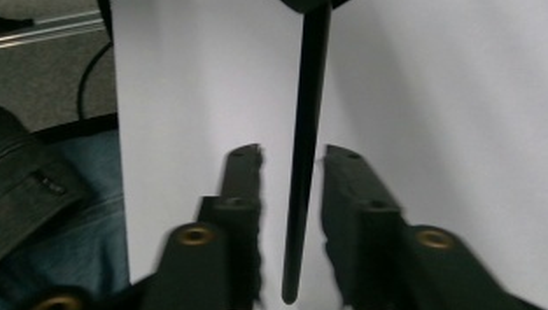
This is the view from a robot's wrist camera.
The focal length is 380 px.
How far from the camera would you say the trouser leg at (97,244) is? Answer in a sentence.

The depth is 26.6 centimetres.

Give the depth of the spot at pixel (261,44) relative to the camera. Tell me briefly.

Looks like 20.7 centimetres.

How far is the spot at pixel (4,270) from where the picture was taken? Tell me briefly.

24.5 centimetres.

